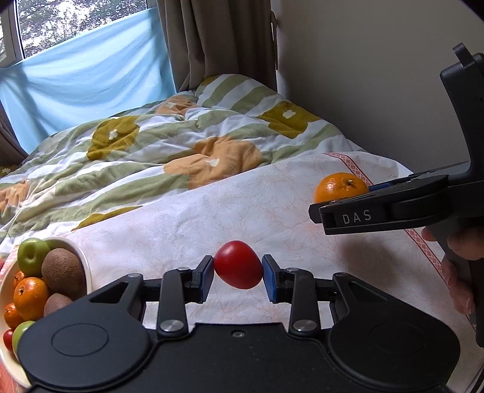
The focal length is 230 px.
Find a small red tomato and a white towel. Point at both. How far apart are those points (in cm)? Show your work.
Small red tomato: pixel (238, 268), depth ≈ 13.6 cm
White towel: pixel (188, 224), depth ≈ 26.9 cm
Gap in the image plane ≈ 6.4 cm
Depth gap = 26.9 - 13.6 = 13.3 cm
Distance = √(gap in the image plane² + depth gap²) = √(6.4² + 13.3²) = 14.8 cm
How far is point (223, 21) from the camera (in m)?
0.845
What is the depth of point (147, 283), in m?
0.098
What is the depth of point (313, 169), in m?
0.324
